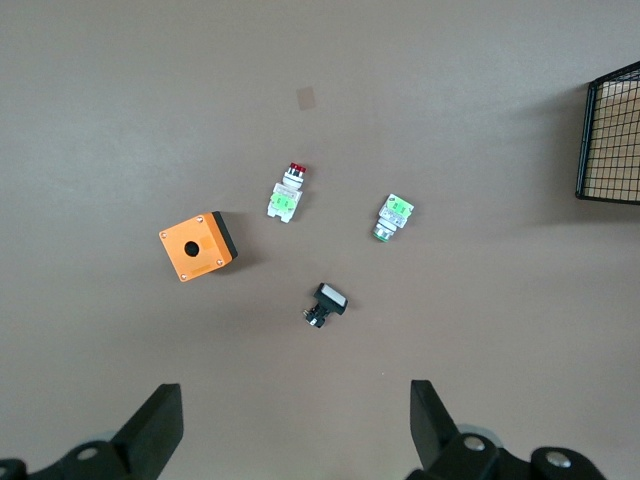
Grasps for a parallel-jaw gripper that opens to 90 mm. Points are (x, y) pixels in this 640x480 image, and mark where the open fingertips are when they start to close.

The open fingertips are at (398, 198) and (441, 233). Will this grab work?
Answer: No

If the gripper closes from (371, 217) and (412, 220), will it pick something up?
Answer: Yes

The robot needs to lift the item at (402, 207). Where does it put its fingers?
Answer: [[372, 208], [407, 228]]

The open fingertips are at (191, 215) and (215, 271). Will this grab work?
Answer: Yes

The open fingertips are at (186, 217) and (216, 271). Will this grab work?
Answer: Yes

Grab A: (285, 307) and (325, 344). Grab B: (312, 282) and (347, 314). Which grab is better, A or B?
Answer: B

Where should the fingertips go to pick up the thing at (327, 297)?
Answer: [[306, 285], [344, 320]]

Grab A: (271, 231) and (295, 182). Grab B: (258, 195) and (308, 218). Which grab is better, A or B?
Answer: B

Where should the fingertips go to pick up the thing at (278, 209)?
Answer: [[270, 183], [307, 200]]

